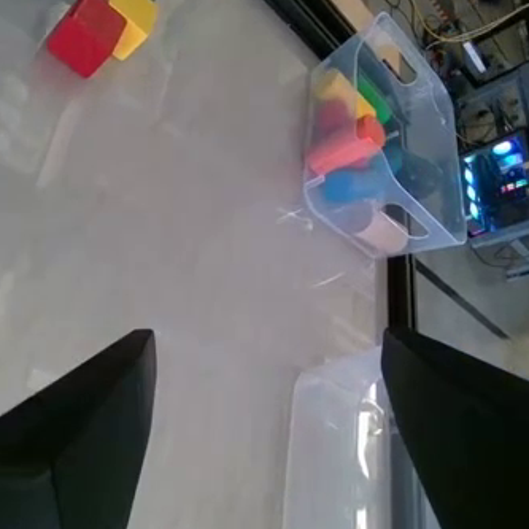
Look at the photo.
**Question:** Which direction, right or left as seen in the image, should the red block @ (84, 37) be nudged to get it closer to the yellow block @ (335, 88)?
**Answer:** right

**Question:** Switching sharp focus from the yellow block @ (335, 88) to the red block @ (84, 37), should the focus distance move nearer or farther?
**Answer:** nearer

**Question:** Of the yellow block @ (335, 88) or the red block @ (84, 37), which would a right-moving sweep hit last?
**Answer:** the yellow block

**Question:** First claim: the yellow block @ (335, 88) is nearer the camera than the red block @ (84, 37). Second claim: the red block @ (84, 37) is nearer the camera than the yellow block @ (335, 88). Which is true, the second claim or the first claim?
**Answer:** the second claim

